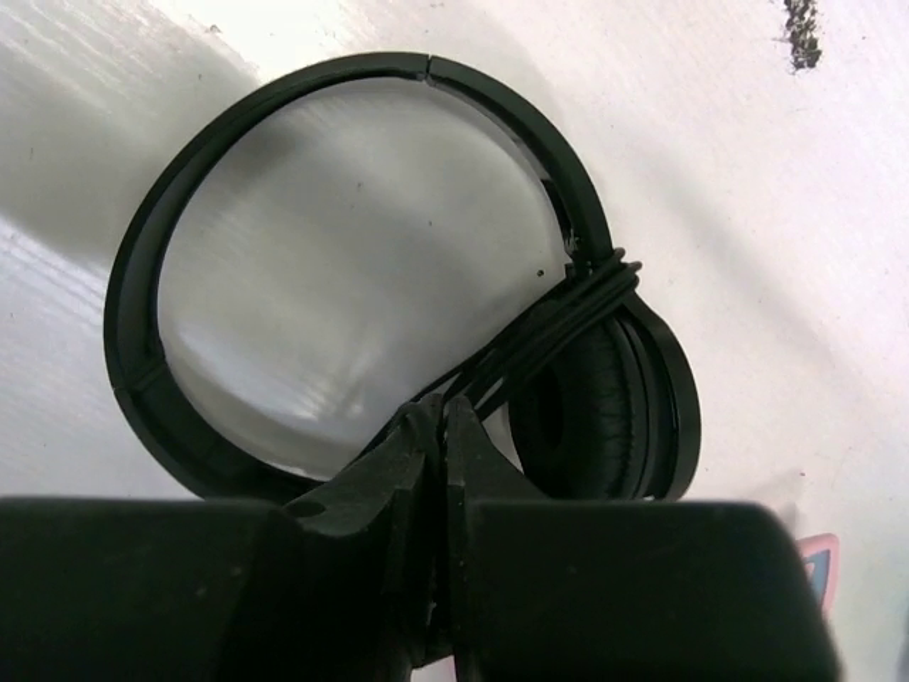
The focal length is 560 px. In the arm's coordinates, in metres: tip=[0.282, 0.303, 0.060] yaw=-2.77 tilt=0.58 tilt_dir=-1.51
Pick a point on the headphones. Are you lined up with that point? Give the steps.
Headphones: pixel (588, 370)
Going straight down, the gripper lands at: (424, 349)
Gap right in the picture ~ 0.045 m
Gap up in the picture ~ 0.004 m
Picture right, in the arm's axes = (cos(yaw), sin(yaw)) = (cos(-2.77), sin(-2.77)) = (-0.932, -0.363)
Picture up, in the arm's axes = (-sin(yaw), cos(yaw)) = (0.363, -0.932)
Move = gap right * picture right + gap up * picture up = 0.045 * (-0.932, -0.363) + 0.004 * (0.363, -0.932) = (-0.040, -0.020) m
Target = tip + move = (0.282, 0.303) + (-0.040, -0.020) = (0.242, 0.283) m
Length of the move = sqrt((-0.040)**2 + (-0.020)**2) = 0.045 m
Lined up (within 0.02 m)? 0.045 >= 0.02, so no
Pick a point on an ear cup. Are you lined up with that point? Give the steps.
Ear cup: pixel (573, 419)
Going straight down, the gripper lands at: (424, 349)
Gap right in the picture ~ 0.041 m
Gap up in the picture ~ -0.012 m
Picture right, in the arm's axes = (cos(yaw), sin(yaw)) = (cos(-2.77), sin(-2.77)) = (-0.932, -0.363)
Picture up, in the arm's axes = (-sin(yaw), cos(yaw)) = (0.363, -0.932)
Move = gap right * picture right + gap up * picture up = 0.041 * (-0.932, -0.363) + (-0.012) * (0.363, -0.932) = (-0.043, -0.004) m
Target = tip + move = (0.282, 0.303) + (-0.043, -0.004) = (0.239, 0.299) m
Length of the move = sqrt((-0.043)**2 + (-0.004)**2) = 0.043 m
Lined up (within 0.02 m)? 0.043 >= 0.02, so no
